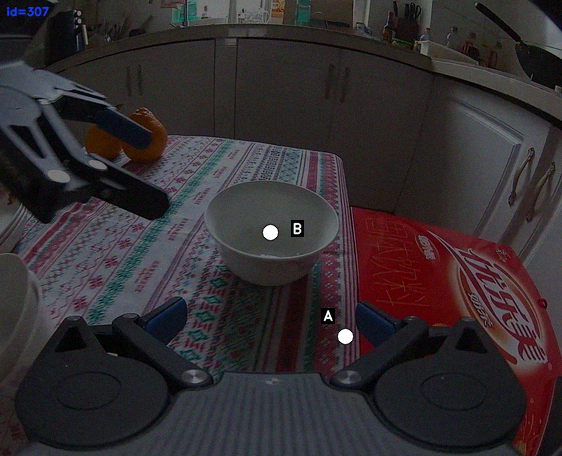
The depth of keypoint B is 10.4 in.
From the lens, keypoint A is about 7.5 in away.
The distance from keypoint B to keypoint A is 5.0 in.
